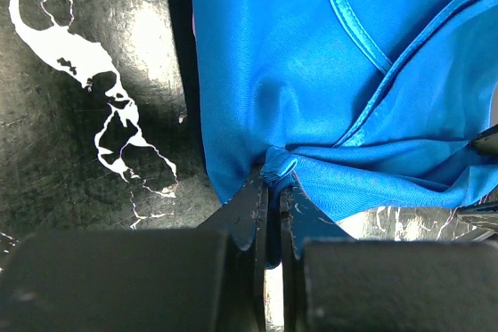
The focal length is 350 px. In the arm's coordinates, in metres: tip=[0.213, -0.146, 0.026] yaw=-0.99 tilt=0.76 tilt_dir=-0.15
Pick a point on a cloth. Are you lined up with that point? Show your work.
Cloth: pixel (282, 164)
Where the gripper would land, going straight down: (259, 161)
Error right in the picture ≈ -0.003 m
Error up in the picture ≈ 0.009 m
Picture right, in the arm's axes = (cos(yaw), sin(yaw)) = (cos(-0.99), sin(-0.99)) = (0.549, -0.836)
Picture up, in the arm's axes = (-sin(yaw), cos(yaw)) = (0.836, 0.549)
Move = error right · picture right + error up · picture up = -0.003 · (0.549, -0.836) + 0.009 · (0.836, 0.549) = (0.006, 0.007) m
New position = tip + move = (0.213, -0.146) + (0.006, 0.007) = (0.219, -0.139) m
Length of the move = √(0.006² + 0.007²) = 0.009 m
Lined up (within 0.02 m)? 0.009 < 0.02, so yes
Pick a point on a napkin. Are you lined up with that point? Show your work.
Napkin: pixel (352, 28)
Where the gripper would land, going straight down: (259, 161)
Error right in the picture ≈ 0.048 m
Error up in the picture ≈ 0.060 m
Picture right, in the arm's axes = (cos(yaw), sin(yaw)) = (cos(-0.99), sin(-0.99)) = (0.549, -0.836)
Picture up, in the arm's axes = (-sin(yaw), cos(yaw)) = (0.836, 0.549)
Move = error right · picture right + error up · picture up = 0.048 · (0.549, -0.836) + 0.060 · (0.836, 0.549) = (0.077, -0.007) m
New position = tip + move = (0.213, -0.146) + (0.077, -0.007) = (0.290, -0.153) m
Length of the move = √(0.077² + (-0.007)²) = 0.077 m
Lined up (within 0.02 m)? 0.077 ≥ 0.02, so no
